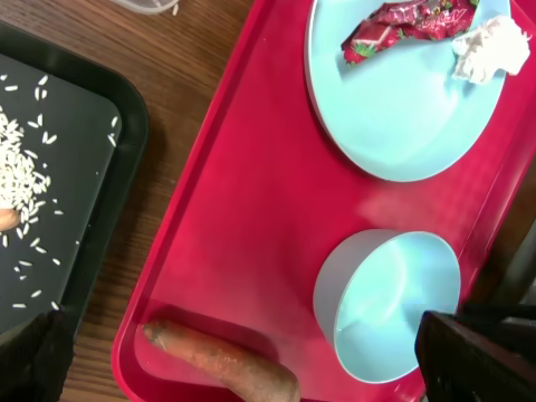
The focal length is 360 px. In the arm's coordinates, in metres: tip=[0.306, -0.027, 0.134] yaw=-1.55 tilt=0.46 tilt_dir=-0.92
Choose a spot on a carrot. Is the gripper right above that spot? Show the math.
Carrot: at (220, 357)
Spot straight below the gripper: (157, 213)
Offset right in the picture ≈ 0.034 m
Offset up in the picture ≈ -0.097 m
Picture right, in the arm's axes = (cos(yaw), sin(yaw)) = (cos(-1.55), sin(-1.55)) = (0.021, -1.000)
Picture up, in the arm's axes = (-sin(yaw), cos(yaw)) = (1.000, 0.021)
Move = offset right * picture right + offset up * picture up = 0.034 * (0.021, -1.000) + (-0.097) * (1.000, 0.021) = (-0.096, -0.036) m
New position = tip + move = (0.306, -0.027) + (-0.096, -0.036) = (0.210, -0.063) m
Distance to move = sqrt((-0.096)^2 + (-0.036)^2) = 0.103 m
Lined up (within 0.02 m)? 0.103 >= 0.02, so no
